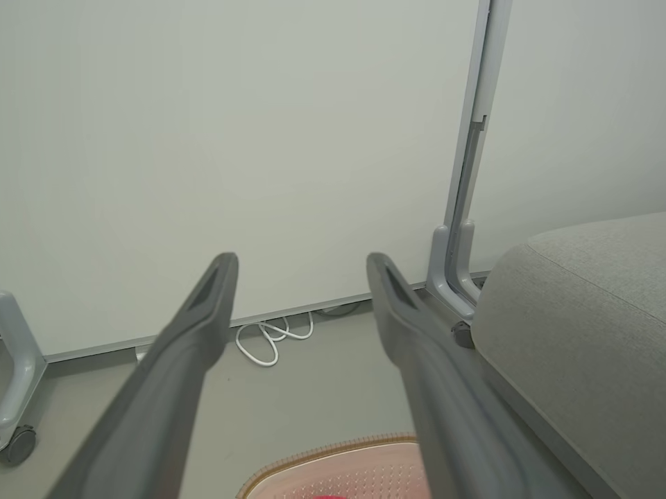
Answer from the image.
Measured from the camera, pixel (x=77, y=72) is 0.479 meters away.
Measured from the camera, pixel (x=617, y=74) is 0.834 meters away.
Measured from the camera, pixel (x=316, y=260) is 0.779 meters away.
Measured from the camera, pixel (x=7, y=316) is 0.589 meters away.
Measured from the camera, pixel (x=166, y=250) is 0.650 meters away.
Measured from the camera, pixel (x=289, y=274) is 0.772 meters away.
